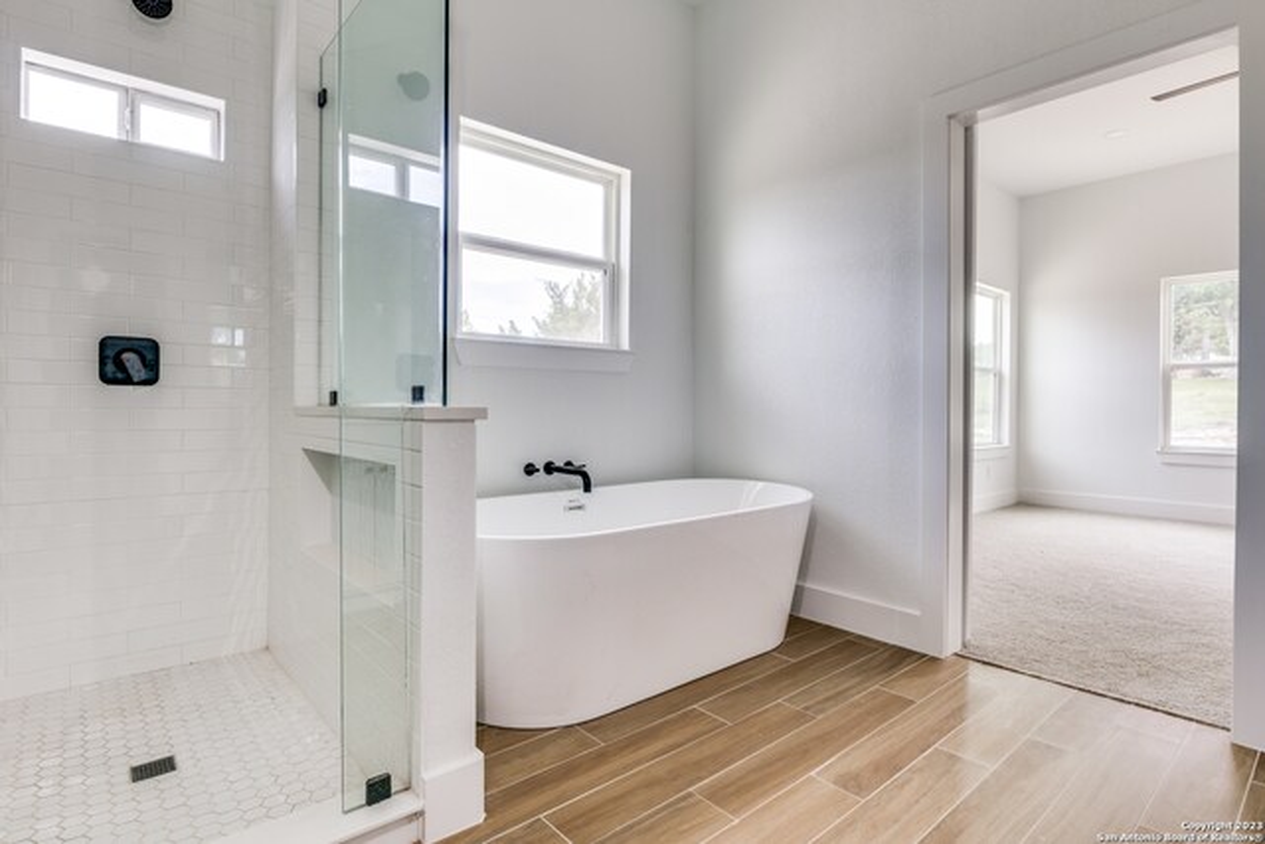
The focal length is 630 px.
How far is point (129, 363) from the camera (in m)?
2.254
